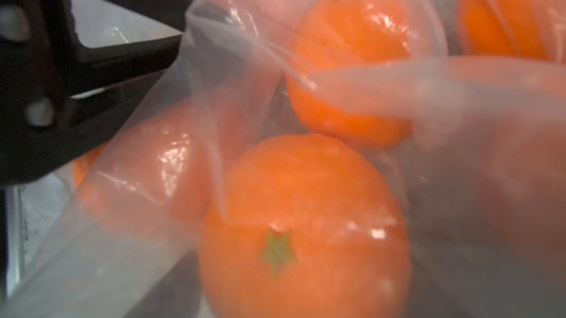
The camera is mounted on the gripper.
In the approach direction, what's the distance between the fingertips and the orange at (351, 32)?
2.3 cm

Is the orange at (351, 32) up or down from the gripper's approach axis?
up

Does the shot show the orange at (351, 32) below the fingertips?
nope

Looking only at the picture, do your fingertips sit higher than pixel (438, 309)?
yep

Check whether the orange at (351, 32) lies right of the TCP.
yep

